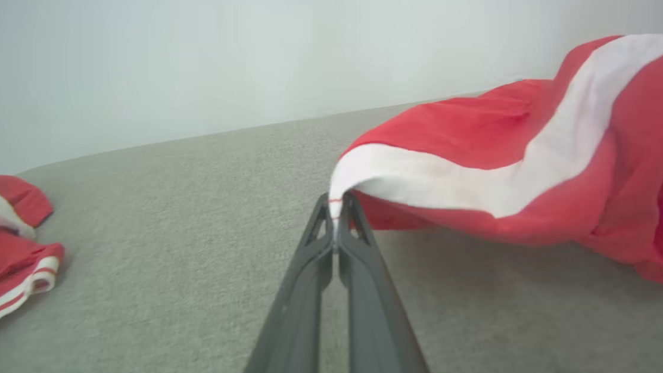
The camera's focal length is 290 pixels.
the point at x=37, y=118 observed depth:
462 mm.
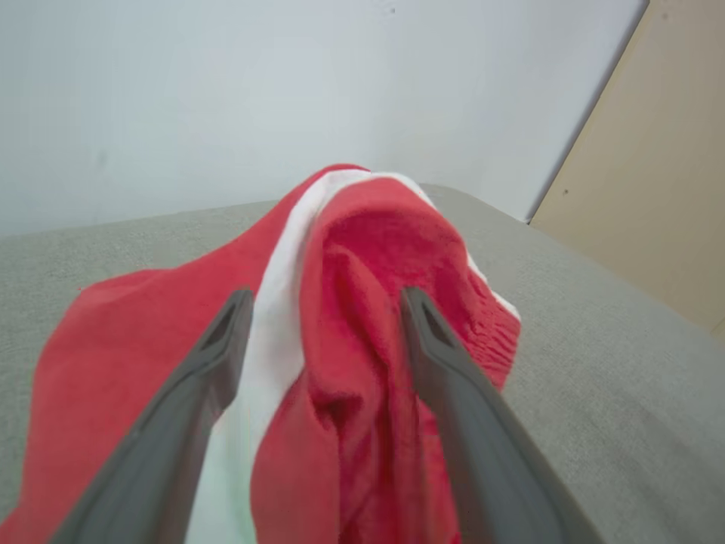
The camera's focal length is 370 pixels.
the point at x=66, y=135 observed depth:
349 mm.
